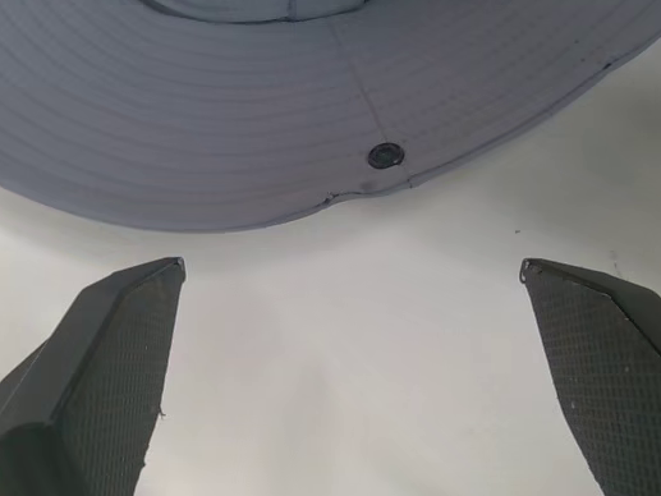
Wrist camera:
point (445, 274) depth estimate = 173 mm.
distance between point (133, 469) and point (504, 4) = 175 mm.
camera range to point (242, 28) = 170 mm.
which farther point (595, 413) vs point (504, 4) = Point (504, 4).
